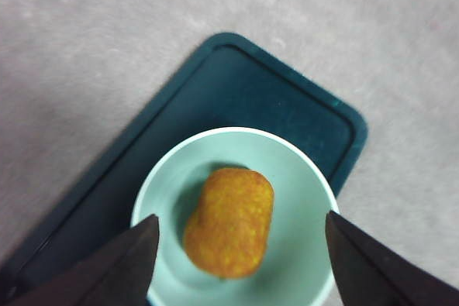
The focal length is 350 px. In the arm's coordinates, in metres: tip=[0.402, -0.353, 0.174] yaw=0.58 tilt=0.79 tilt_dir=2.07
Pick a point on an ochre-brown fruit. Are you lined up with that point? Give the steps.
Ochre-brown fruit: at (229, 221)
Spot straight below the gripper: (234, 253)
Error right in the image ≈ -0.004 m
Error up in the image ≈ 0.018 m
Image right, in the arm's axes = (cos(yaw), sin(yaw)) = (cos(0.58), sin(0.58)) = (0.836, 0.548)
Image up, in the arm's axes = (-sin(yaw), cos(yaw)) = (-0.548, 0.836)
Move = error right · image right + error up · image up = -0.004 · (0.836, 0.548) + 0.018 · (-0.548, 0.836) = (-0.013, 0.013) m
New position = tip + move = (0.402, -0.353) + (-0.013, 0.013) = (0.389, -0.340) m
Distance to move = √((-0.013)² + 0.013²) = 0.018 m
Lined up (within 0.02 m)? 0.018 < 0.02, so yes
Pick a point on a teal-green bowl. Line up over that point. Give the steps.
Teal-green bowl: at (304, 208)
Spot straight below the gripper: (234, 253)
Error right in the image ≈ 0.047 m
Error up in the image ≈ 0.031 m
Image right, in the arm's axes = (cos(yaw), sin(yaw)) = (cos(0.58), sin(0.58)) = (0.836, 0.548)
Image up, in the arm's axes = (-sin(yaw), cos(yaw)) = (-0.548, 0.836)
Move = error right · image right + error up · image up = 0.047 · (0.836, 0.548) + 0.031 · (-0.548, 0.836) = (0.022, 0.052) m
New position = tip + move = (0.402, -0.353) + (0.022, 0.052) = (0.424, -0.301) m
Distance to move = √(0.022² + 0.052²) = 0.056 m
Lined up before the move (within 0.02 m)? 0.056 ≥ 0.02, so no
